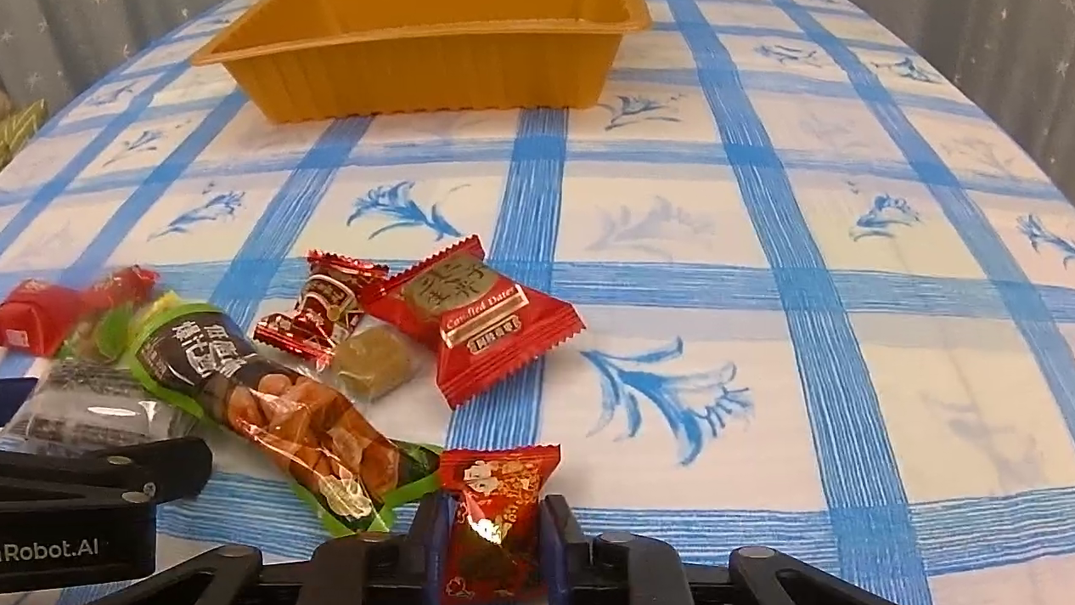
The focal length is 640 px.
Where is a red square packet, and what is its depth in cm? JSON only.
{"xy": [496, 534], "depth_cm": 13.4}
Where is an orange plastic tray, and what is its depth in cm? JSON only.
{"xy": [496, 25], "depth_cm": 29.6}
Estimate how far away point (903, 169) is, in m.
0.29
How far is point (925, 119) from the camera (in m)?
0.33
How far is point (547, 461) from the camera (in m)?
0.15
